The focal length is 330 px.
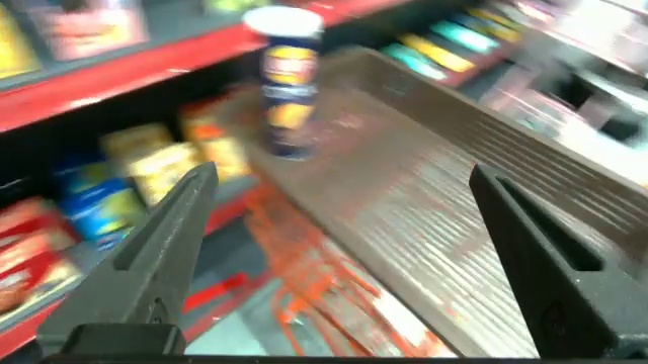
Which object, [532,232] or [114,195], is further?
[114,195]

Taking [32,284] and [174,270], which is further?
[32,284]

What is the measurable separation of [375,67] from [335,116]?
14.0 cm

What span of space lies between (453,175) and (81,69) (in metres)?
0.509

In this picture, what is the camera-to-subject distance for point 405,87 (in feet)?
1.939

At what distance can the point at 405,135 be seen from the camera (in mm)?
558

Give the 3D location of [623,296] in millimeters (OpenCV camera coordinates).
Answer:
(63, 24, 68)

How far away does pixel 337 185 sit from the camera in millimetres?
477

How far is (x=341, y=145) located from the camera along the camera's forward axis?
0.529 meters

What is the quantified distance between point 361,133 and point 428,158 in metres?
0.115

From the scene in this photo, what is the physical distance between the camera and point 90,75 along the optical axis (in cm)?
38.1

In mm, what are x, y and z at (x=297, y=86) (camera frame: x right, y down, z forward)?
(-30, -116, 403)

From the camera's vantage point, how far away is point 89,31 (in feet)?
1.233

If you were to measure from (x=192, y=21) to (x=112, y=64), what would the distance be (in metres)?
0.122

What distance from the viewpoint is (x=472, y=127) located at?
53.0 cm

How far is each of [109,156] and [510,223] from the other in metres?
0.695

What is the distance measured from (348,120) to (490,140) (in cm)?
22.8

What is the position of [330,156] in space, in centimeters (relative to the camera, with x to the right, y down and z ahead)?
(1.4, -3.9, 51.2)

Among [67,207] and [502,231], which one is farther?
[67,207]

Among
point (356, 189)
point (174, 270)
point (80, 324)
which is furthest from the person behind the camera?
point (356, 189)

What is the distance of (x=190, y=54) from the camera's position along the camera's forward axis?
0.452 meters

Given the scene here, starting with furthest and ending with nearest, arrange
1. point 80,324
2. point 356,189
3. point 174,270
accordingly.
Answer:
point 356,189, point 174,270, point 80,324

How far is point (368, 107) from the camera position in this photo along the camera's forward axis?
594 mm
